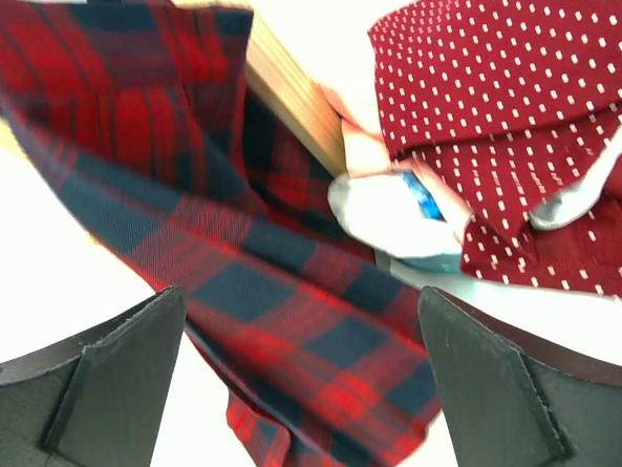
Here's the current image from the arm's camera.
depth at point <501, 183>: 26.1 centimetres
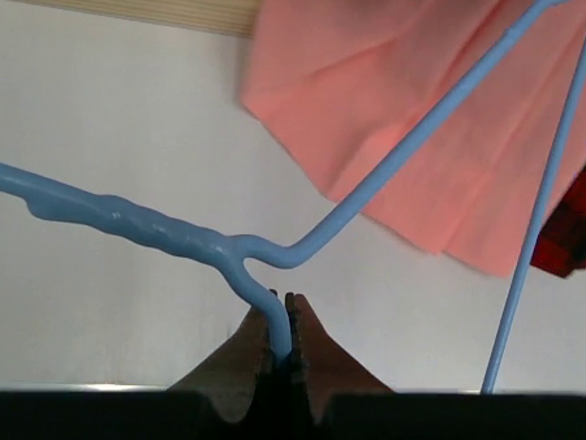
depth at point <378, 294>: 43.0 centimetres
